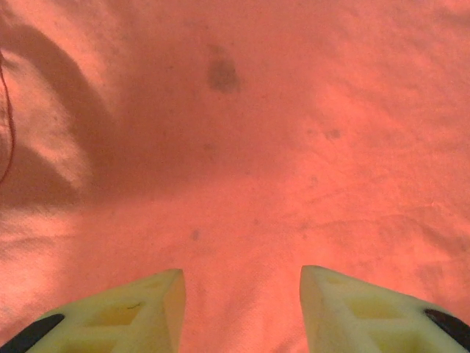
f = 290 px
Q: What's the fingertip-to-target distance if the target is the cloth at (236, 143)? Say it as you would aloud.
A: twelve centimetres
